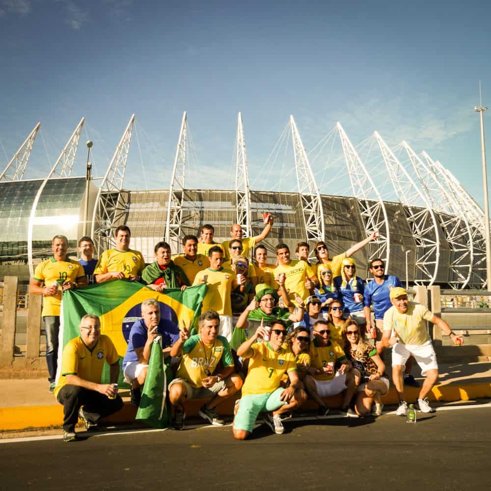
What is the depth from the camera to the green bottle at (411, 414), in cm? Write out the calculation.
Opposite edges: (411, 404), (411, 423)
True size across the line of sight ≈ 22.8 cm
Size in pixels = 423 - 404 = 19 px
Focal length ≈ 430 px
Distance = focal length * true size / size in pixels = 430 * 22.8 / 19 = 516.0 cm
